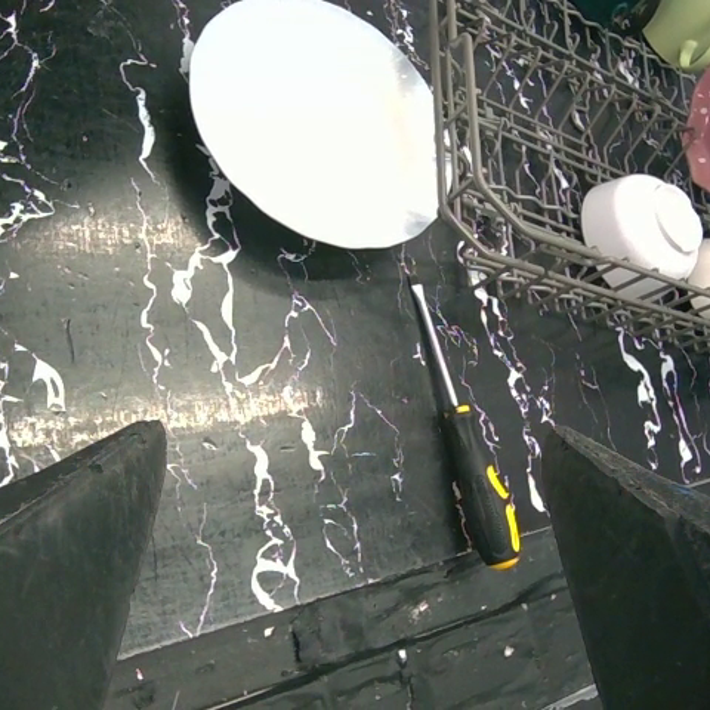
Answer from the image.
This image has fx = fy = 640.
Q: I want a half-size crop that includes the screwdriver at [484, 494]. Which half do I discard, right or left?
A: left
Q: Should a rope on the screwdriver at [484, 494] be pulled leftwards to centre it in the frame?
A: yes
